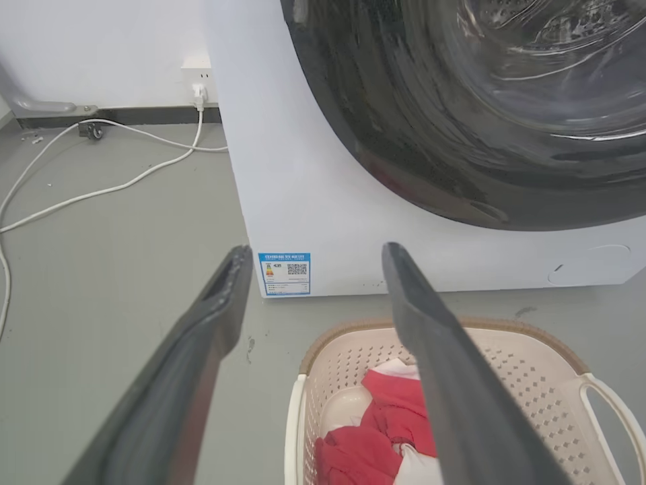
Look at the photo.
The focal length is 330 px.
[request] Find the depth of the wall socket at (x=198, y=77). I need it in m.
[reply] 0.856
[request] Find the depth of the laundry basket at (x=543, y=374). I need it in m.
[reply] 0.368
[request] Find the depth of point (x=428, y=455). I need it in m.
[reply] 0.356
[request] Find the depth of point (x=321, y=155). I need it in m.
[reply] 0.308
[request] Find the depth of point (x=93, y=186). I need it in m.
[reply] 0.769
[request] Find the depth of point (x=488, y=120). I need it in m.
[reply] 0.273
